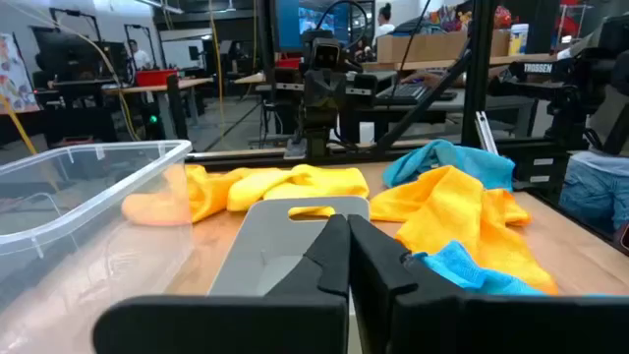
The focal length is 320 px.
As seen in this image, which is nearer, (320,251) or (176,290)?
(320,251)

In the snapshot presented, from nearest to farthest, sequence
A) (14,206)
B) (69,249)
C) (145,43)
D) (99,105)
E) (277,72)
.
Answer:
(69,249)
(14,206)
(277,72)
(99,105)
(145,43)

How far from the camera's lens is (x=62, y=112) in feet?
11.774

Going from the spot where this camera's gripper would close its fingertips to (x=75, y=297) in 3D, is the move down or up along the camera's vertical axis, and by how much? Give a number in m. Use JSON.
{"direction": "down", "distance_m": 0.070}

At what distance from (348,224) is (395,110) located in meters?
1.061

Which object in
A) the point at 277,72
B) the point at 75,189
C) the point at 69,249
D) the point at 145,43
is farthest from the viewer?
the point at 145,43

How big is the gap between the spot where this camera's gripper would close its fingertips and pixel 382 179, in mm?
557

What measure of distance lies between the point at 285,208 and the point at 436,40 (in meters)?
2.327

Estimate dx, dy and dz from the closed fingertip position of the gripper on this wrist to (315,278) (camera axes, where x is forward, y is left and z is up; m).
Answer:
(-0.045, 0.010, -0.001)

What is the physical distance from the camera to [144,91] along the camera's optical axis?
4.187m

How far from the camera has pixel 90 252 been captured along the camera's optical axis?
0.254 metres

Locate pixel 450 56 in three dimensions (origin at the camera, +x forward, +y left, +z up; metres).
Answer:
(2.293, -0.968, 0.894)

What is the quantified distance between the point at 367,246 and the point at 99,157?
18.56 inches

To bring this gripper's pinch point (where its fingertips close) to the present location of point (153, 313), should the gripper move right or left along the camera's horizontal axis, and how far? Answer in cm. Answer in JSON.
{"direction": "left", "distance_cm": 2.8}

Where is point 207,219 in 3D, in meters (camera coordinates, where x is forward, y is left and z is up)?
(0.533, 0.183, -0.067)

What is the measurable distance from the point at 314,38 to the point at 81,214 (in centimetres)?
52.5

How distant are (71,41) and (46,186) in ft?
14.285

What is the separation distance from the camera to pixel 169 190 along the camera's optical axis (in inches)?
14.77

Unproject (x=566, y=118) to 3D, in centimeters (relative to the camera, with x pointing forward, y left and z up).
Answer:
(73.2, -58.1, 14.3)

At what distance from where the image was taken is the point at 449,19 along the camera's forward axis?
269.4cm

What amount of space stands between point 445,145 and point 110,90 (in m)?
4.432

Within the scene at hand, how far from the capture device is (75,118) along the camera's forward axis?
3619mm

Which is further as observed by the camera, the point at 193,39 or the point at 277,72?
the point at 193,39

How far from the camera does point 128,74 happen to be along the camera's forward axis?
424.8 centimetres

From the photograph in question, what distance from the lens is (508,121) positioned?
2777 millimetres

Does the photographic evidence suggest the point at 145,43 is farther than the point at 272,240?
Yes

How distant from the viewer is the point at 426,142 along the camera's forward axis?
0.855 m
